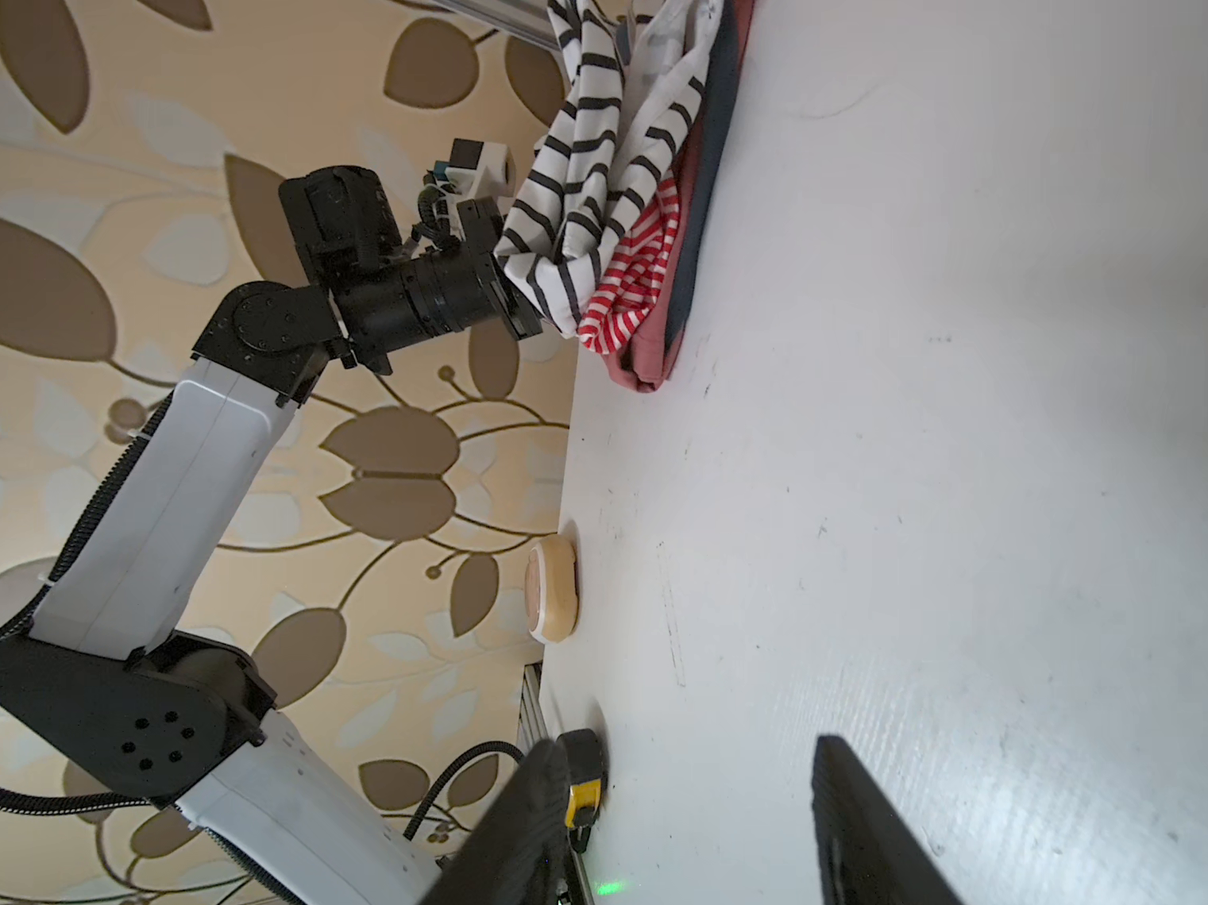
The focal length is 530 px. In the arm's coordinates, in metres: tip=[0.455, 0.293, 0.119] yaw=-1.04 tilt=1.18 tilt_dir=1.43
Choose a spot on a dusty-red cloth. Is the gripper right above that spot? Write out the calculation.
Dusty-red cloth: at (639, 365)
Where the gripper would land: (1024, 703)
Error right in the picture ~ -0.219 m
Error up in the picture ~ 0.149 m
Picture right, in the arm's axes = (cos(yaw), sin(yaw)) = (cos(-1.04), sin(-1.04)) = (0.506, -0.862)
Picture up, in the arm's axes = (-sin(yaw), cos(yaw)) = (0.862, 0.506)
Move = error right * picture right + error up * picture up = -0.219 * (0.506, -0.862) + 0.149 * (0.862, 0.506) = (0.018, 0.264) m
New position = tip + move = (0.455, 0.293) + (0.018, 0.264) = (0.473, 0.557) m
Distance to move = sqrt(0.018**2 + 0.264**2) = 0.265 m
Lined up (within 0.02 m)? 0.265 >= 0.02, so no
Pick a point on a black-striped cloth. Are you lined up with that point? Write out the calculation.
Black-striped cloth: at (607, 153)
Where the gripper would land: (1024, 703)
Error right in the picture ~ -0.196 m
Error up in the picture ~ 0.265 m
Picture right, in the arm's axes = (cos(yaw), sin(yaw)) = (cos(-1.04), sin(-1.04)) = (0.506, -0.862)
Picture up, in the arm's axes = (-sin(yaw), cos(yaw)) = (0.862, 0.506)
Move = error right * picture right + error up * picture up = -0.196 * (0.506, -0.862) + 0.265 * (0.862, 0.506) = (0.129, 0.303) m
New position = tip + move = (0.455, 0.293) + (0.129, 0.303) = (0.584, 0.596) m
Distance to move = sqrt(0.129**2 + 0.303**2) = 0.329 m
Lined up (within 0.02 m)? 0.329 >= 0.02, so no
